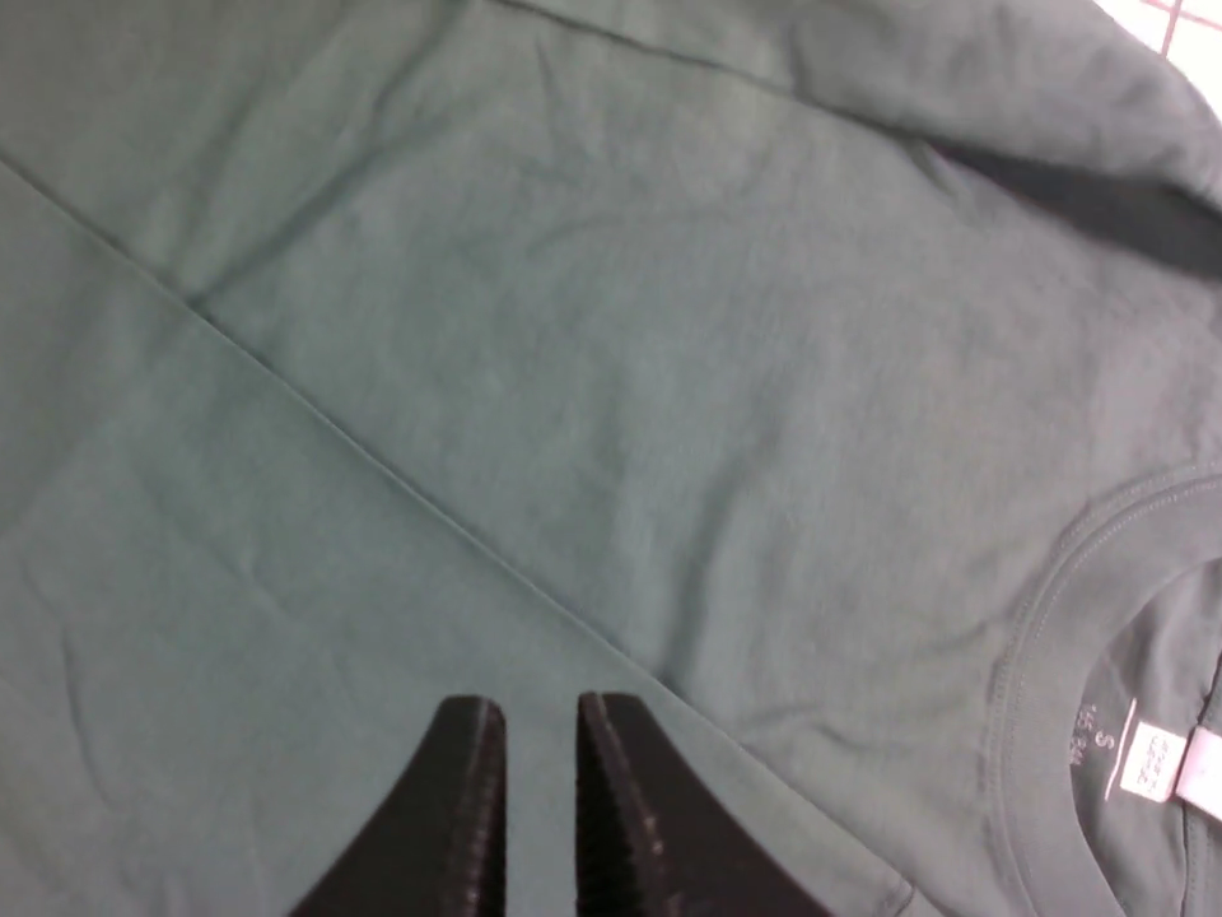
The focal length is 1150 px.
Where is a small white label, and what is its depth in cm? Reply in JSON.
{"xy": [1148, 762], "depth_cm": 34.0}
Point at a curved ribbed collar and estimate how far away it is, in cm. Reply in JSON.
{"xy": [1041, 625], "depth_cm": 34.2}
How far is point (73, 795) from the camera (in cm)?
28.9
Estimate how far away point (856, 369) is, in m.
0.34
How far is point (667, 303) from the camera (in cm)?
33.7
